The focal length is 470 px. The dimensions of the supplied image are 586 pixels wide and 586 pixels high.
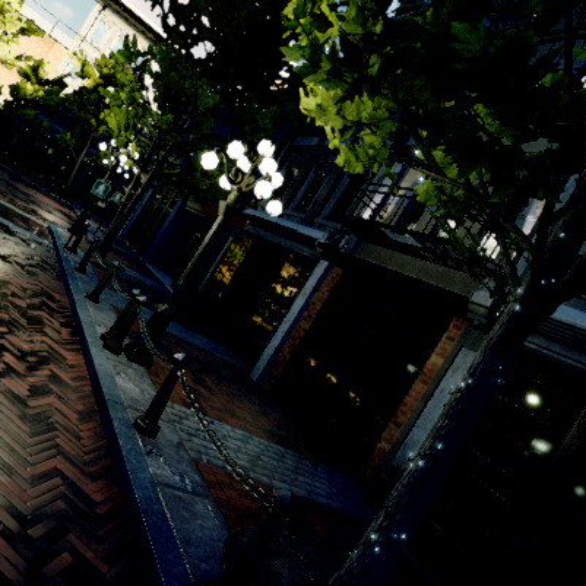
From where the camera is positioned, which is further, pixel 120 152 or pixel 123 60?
pixel 120 152

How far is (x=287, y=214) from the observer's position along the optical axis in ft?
44.0

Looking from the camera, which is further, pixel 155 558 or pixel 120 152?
pixel 120 152

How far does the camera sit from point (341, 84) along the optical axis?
3.65 metres

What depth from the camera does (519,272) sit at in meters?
7.44

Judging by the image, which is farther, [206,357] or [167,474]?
[206,357]

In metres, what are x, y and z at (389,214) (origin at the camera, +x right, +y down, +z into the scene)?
(2.05, -1.76, 10.58)

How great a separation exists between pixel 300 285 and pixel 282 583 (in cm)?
800

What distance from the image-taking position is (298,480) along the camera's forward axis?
6.20 metres

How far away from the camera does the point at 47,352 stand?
17.3ft

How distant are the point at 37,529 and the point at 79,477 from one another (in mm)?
748

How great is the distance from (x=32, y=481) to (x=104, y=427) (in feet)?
4.22

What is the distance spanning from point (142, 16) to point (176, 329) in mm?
29931

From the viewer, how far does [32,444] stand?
3.54m

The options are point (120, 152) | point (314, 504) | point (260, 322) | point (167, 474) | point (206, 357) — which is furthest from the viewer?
point (120, 152)

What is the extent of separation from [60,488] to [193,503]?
1154mm

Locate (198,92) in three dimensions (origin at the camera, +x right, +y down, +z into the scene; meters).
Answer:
(-2.46, -5.12, 11.45)

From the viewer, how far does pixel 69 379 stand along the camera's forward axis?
5002 millimetres

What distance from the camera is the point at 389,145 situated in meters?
11.4

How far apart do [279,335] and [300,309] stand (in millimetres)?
748

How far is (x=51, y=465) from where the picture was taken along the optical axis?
11.4 ft

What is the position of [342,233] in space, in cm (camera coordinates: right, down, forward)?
(109, -142, 1104)

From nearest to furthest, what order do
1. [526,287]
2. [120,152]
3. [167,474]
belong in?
[526,287]
[167,474]
[120,152]
